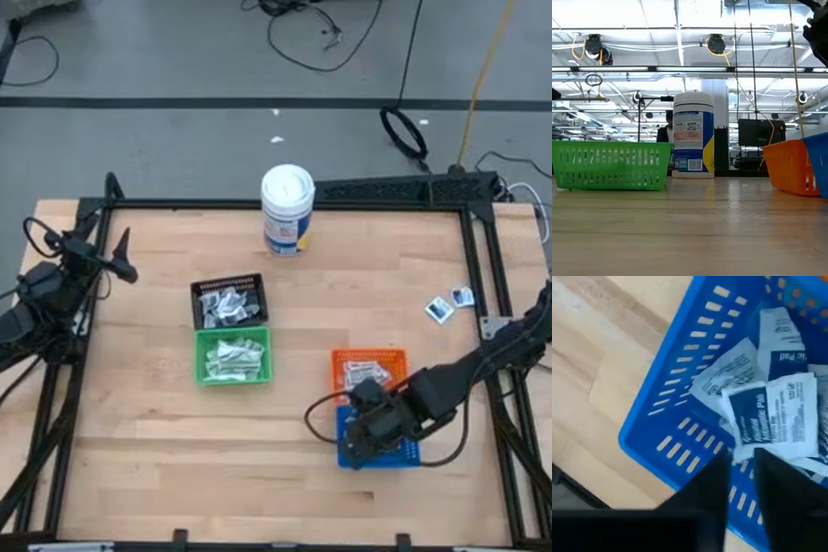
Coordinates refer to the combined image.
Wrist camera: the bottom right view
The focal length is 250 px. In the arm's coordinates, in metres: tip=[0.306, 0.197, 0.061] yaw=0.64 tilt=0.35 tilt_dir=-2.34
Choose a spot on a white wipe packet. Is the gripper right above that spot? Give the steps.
White wipe packet: pixel (771, 420)
Spot straight below the gripper: (752, 432)
Offset right in the picture: about 0.009 m
Offset up in the picture: about 0.008 m
Picture right, in the arm's axes = (cos(yaw), sin(yaw)) = (cos(0.64), sin(0.64)) = (0.802, 0.597)
Picture up, in the arm's axes = (-sin(yaw), cos(yaw)) = (-0.597, 0.802)
Move = offset right * picture right + offset up * picture up = 0.009 * (0.802, 0.597) + 0.008 * (-0.597, 0.802) = (0.002, 0.012) m
Target = tip + move = (0.306, 0.197) + (0.002, 0.012) = (0.308, 0.209) m
Length of the move = sqrt(0.002^2 + 0.012^2) = 0.012 m
Lined up (within 0.02 m)? 0.012 < 0.02, so yes
